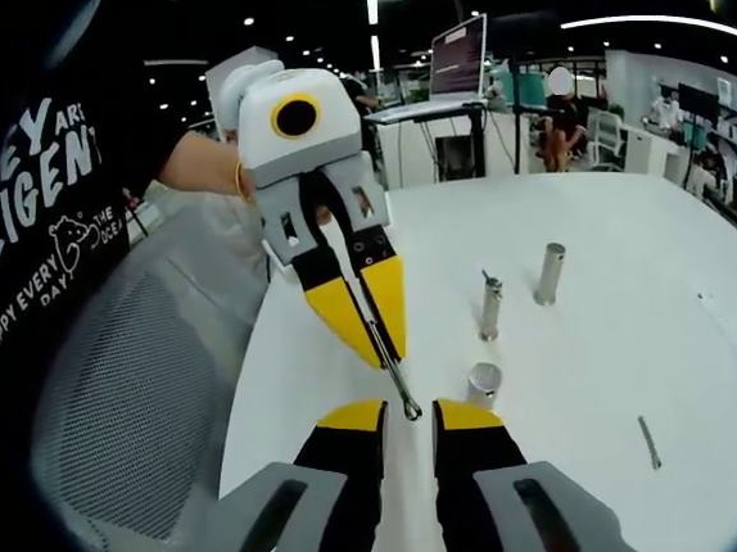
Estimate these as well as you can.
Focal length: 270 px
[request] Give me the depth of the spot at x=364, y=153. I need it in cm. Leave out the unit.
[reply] 16.6
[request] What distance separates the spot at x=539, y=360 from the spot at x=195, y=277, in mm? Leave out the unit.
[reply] 383
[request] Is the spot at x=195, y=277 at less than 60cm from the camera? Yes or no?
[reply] yes
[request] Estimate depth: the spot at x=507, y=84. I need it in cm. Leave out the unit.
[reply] 130.6
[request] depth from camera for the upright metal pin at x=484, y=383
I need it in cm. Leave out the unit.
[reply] 13.0
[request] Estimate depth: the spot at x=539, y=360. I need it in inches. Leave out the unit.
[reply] 7.5
